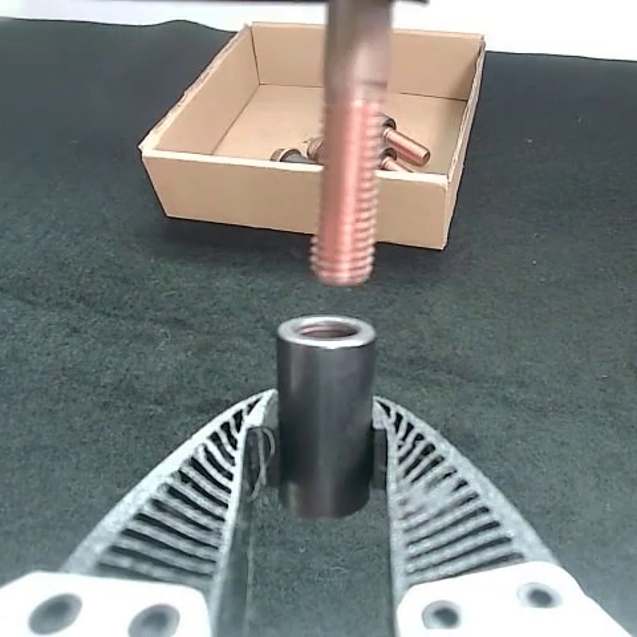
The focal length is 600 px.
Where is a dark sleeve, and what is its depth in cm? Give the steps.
Pixel: (325, 365)
Edges: (325, 316), (325, 516)
Size in the image = 516 - 316 = 200 px
Physical size ~ 4.0 cm
Depth = focal length * physical size / size in the image = 600 * 4.0 / 200 = 12.0 cm
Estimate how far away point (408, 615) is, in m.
0.07
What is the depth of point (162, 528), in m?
0.09
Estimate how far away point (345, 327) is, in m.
0.12
